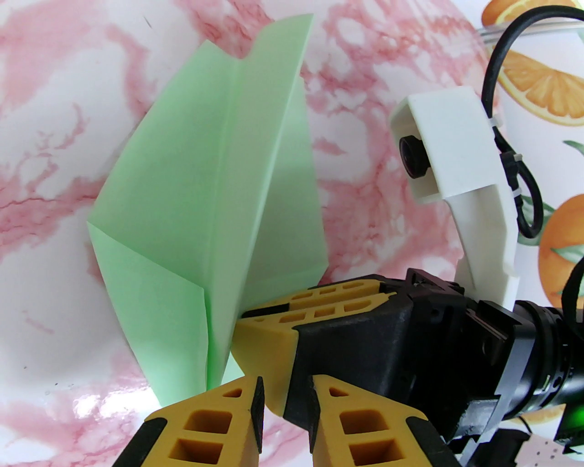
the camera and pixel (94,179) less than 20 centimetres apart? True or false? true
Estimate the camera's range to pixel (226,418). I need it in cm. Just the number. 6.9
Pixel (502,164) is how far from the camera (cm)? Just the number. 9.9
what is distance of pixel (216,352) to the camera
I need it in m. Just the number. 0.115
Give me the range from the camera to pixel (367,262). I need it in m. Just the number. 0.186
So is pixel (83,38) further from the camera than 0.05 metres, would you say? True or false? true
